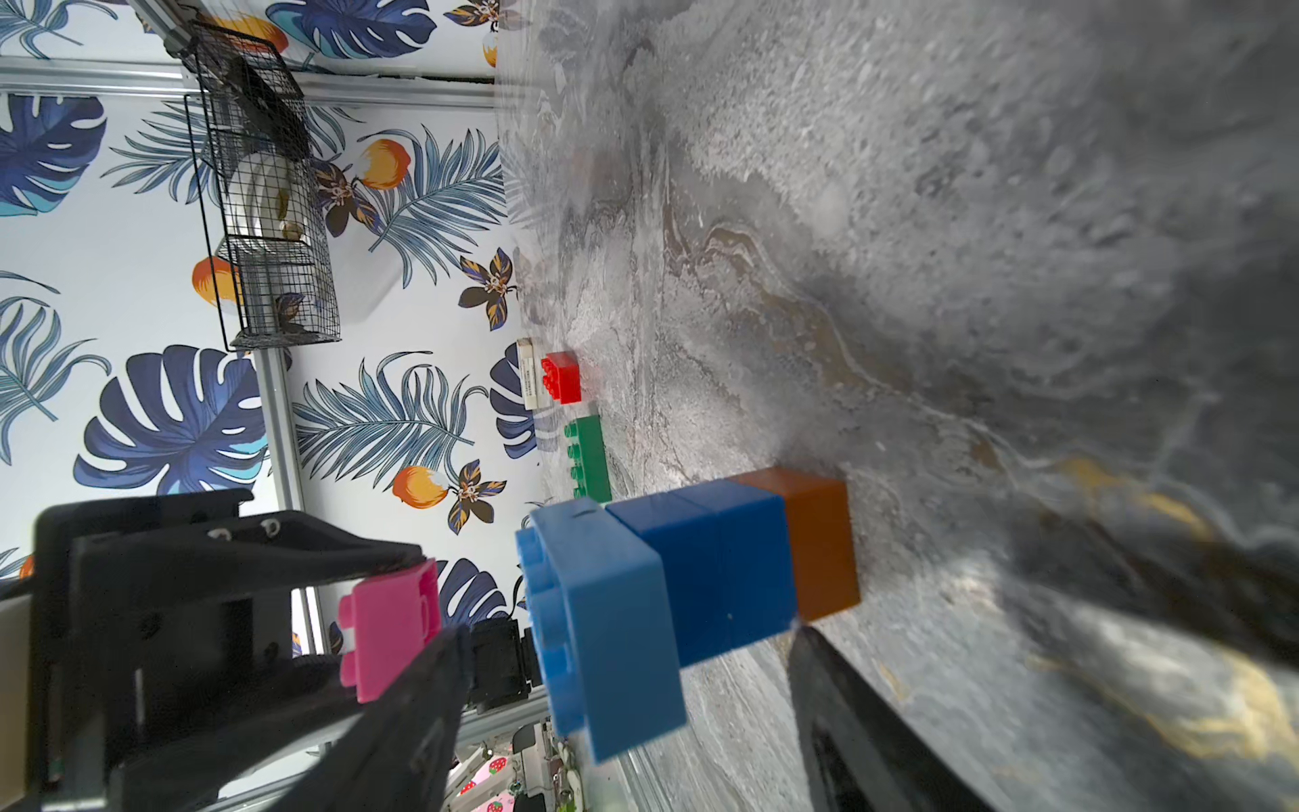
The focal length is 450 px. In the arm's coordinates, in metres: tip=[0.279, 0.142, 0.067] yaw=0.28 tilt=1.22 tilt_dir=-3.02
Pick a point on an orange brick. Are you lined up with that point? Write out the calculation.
Orange brick: at (819, 542)
Going straight down, the gripper lands at: (763, 615)
Offset right in the picture ≈ -0.008 m (measured in the arm's xy plane; from this camera angle, the point appears right of the landing spot)
Offset up in the picture ≈ 0.008 m
Picture right, in the arm's axes = (cos(yaw), sin(yaw)) = (cos(0.28), sin(0.28)) = (0.961, 0.276)
Picture up, in the arm's axes = (-sin(yaw), cos(yaw)) = (-0.276, 0.961)
Move = offset right * picture right + offset up * picture up = -0.008 * (0.961, 0.276) + 0.008 * (-0.276, 0.961) = (-0.010, 0.005) m
Goal = tip + move = (0.279, 0.142) + (-0.010, 0.005) = (0.269, 0.147) m
Length of the move = sqrt((-0.010)^2 + 0.005^2) = 0.011 m
Lined up (within 0.02 m)? 0.011 < 0.02, so yes
